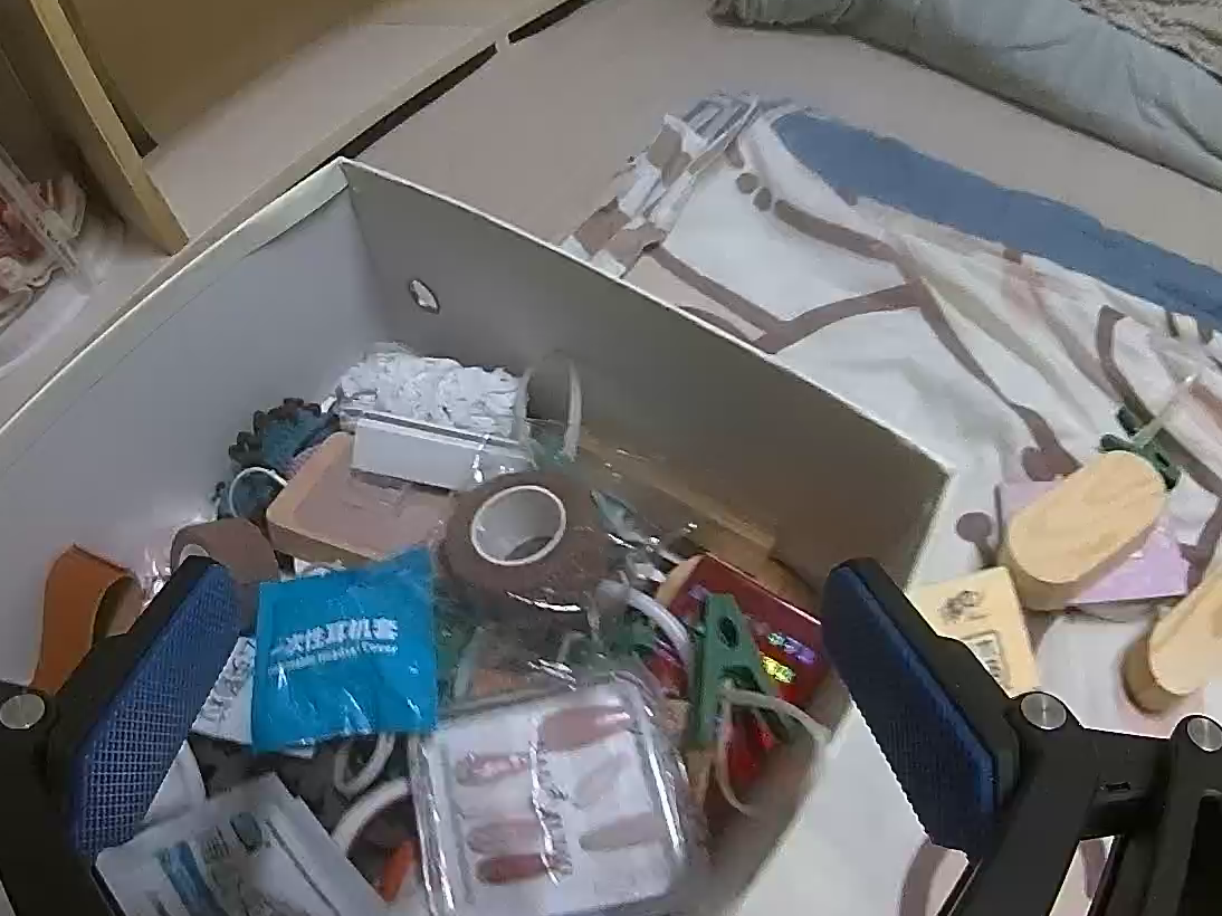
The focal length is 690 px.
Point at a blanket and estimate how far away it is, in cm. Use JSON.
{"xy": [1002, 355], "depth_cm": 29.6}
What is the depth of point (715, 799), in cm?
15.4
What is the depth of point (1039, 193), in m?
0.392
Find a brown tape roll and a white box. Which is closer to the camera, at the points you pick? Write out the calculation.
Brown tape roll: pixel (524, 546), depth ≈ 19.5 cm
White box: pixel (108, 461), depth ≈ 24.4 cm
Compare the depths: 19.5 < 24.4
Closer to the camera: brown tape roll
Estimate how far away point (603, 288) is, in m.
0.224
